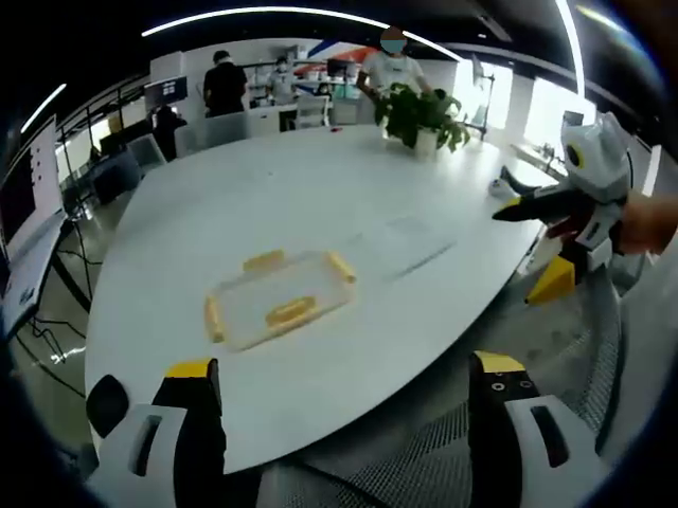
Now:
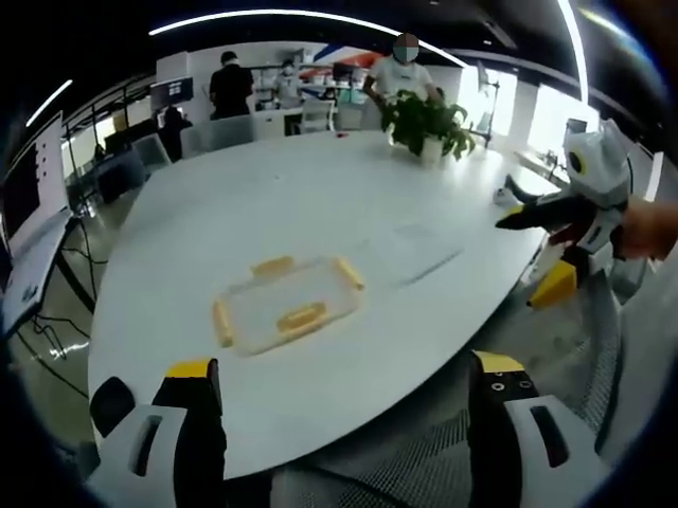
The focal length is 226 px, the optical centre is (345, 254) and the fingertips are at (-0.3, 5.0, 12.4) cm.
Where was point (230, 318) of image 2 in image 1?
[221, 314]
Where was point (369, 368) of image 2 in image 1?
[361, 362]
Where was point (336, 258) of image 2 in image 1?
[327, 253]
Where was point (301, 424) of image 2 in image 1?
[292, 418]
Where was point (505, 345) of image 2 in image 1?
[502, 340]
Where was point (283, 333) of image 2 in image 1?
[272, 328]
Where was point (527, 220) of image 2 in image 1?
[524, 212]
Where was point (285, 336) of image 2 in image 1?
[274, 330]
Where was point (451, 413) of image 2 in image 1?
[448, 405]
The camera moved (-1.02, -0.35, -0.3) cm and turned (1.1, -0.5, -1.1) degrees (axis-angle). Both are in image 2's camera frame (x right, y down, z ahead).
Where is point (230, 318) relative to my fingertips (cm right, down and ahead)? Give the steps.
Match in image 1: (221, 314)
Lens distortion: too large to triangulate
Depth ≈ 25.5 cm
Right of the camera ≈ -14.7 cm
Down from the camera ≈ 8.3 cm
Offset = (right, down, depth) - fingertips = (-14.7, 8.3, 25.5) - (-0.3, 5.0, 12.4) = (-14.4, 3.3, 13.1) cm
Between the fingers? no
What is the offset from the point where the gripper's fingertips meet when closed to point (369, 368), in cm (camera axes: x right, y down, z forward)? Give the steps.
Match in image 1: (361, 362)
Lens distortion: small
Corrected for the turn = (361, 362) rotated by (-1.1, 0.5, 1.1) degrees = (361, 368)
Parallax in x = 361 - 369 = -8 px, too small to triangulate
Depth ≈ 22.3 cm
Right of the camera ≈ 2.6 cm
Down from the camera ≈ 12.5 cm
Offset = (right, down, depth) - fingertips = (2.6, 12.5, 22.3) - (-0.3, 5.0, 12.4) = (2.9, 7.5, 9.9) cm
Between the fingers? no
